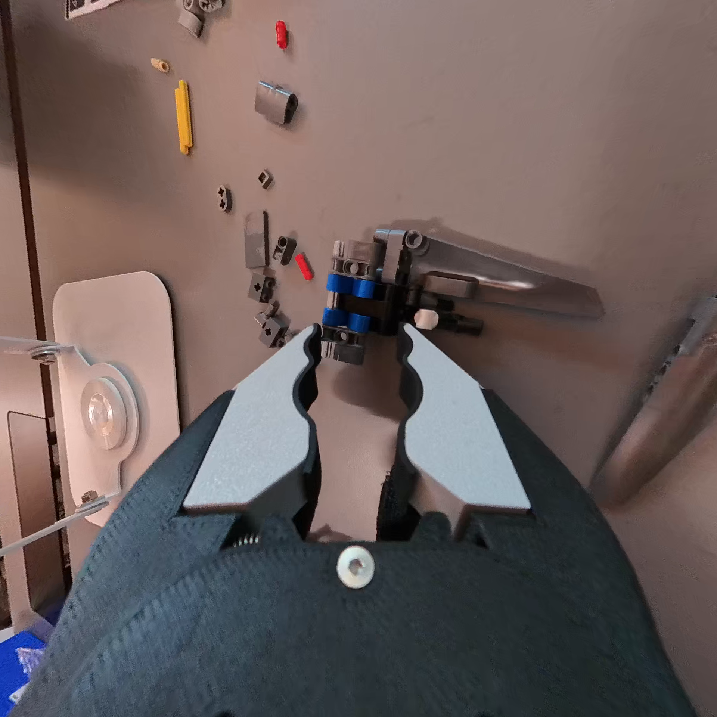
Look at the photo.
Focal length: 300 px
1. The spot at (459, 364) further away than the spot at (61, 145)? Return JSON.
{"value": false}
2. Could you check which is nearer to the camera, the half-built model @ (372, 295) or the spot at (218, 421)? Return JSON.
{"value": "spot at (218, 421)"}
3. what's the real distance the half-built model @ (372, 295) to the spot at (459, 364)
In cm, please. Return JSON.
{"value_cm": 5.3}
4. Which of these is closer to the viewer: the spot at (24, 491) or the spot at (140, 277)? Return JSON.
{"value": "spot at (140, 277)"}
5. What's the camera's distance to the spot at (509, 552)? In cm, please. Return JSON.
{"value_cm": 5.4}
